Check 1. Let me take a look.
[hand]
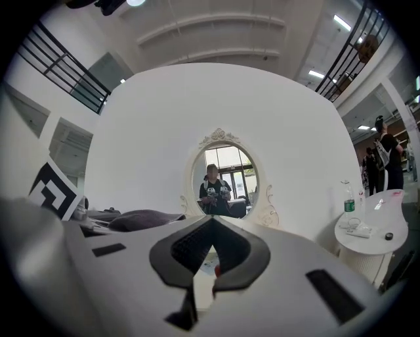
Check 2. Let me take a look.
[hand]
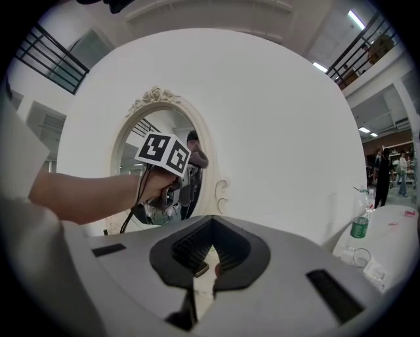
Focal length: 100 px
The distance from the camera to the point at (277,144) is 32.9 cm.
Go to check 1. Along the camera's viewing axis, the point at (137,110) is 78.8 cm out.
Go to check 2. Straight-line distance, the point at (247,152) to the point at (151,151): 28.7 cm.
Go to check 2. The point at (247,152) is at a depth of 33.1 cm.
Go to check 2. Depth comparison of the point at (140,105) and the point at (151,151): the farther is the point at (140,105).
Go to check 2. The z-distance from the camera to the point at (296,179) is 31.7 cm.
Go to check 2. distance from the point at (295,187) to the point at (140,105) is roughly 75.9 cm
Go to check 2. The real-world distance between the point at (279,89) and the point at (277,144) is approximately 30.5 cm.
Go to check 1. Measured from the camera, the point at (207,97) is 74.9 cm away.
